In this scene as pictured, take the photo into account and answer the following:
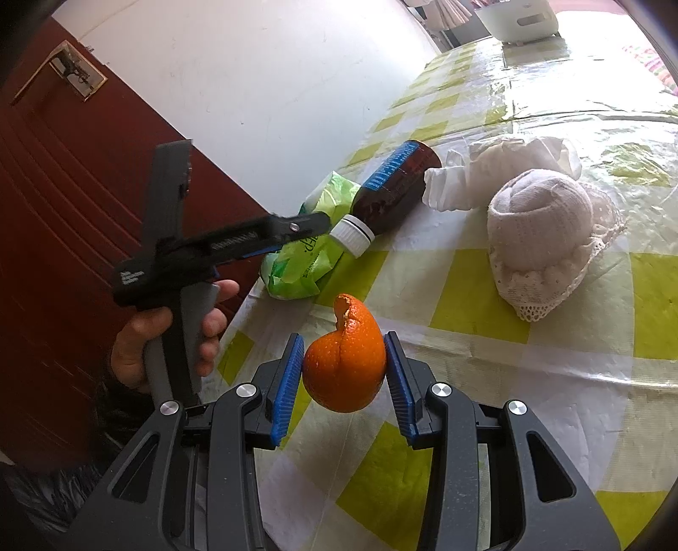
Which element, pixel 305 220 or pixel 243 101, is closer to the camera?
pixel 305 220

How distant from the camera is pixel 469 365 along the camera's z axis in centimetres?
10.8

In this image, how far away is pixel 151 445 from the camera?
0.048 m

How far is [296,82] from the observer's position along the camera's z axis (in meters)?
0.547

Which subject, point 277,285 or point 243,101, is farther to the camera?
point 243,101

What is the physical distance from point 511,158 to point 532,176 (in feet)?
0.084

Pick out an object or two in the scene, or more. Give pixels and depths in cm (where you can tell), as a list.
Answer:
- checked tablecloth (572, 373)
- orange peel (344, 364): 9.8 cm

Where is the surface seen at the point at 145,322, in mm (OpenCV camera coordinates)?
(-121, 28, 127)

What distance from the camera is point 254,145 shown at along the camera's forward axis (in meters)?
0.513

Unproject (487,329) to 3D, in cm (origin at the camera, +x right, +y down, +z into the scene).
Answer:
(7.3, 2.6, 11.2)

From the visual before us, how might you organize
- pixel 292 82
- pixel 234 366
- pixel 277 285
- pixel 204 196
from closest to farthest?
pixel 277 285, pixel 234 366, pixel 204 196, pixel 292 82

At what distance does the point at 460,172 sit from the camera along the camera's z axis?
5.50 inches

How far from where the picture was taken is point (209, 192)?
12.54 inches

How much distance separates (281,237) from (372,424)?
0.118 metres

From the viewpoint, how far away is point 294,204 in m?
0.591

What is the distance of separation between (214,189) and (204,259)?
0.240 meters

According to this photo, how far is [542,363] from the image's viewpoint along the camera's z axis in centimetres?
8.3

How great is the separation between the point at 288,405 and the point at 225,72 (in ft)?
2.254
